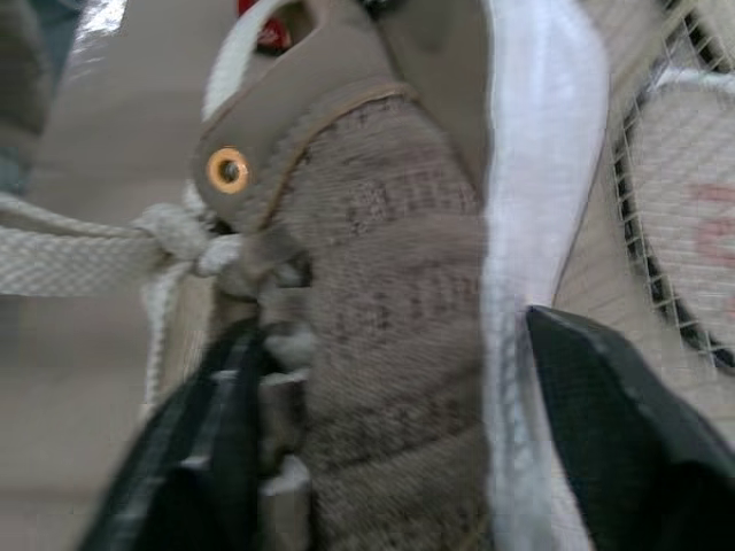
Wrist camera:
[request] Am I right that the surface at (253, 203) is closer to the camera than the surface at (253, 380), or not?
[reply] no
[request] Under 0.2 metres from the camera, the surface at (440, 288)?
[reply] yes
[request] camera to the surface at (488, 165) distance pls
(in metres)
[reply] approximately 0.108 metres
[request] Tell me whether the surface at (520, 40) is closer to the camera than the surface at (383, 265).
[reply] no
[request] Find the distance between the surface at (525, 342) and the camera. (in metres)
[reply] approximately 0.090 metres
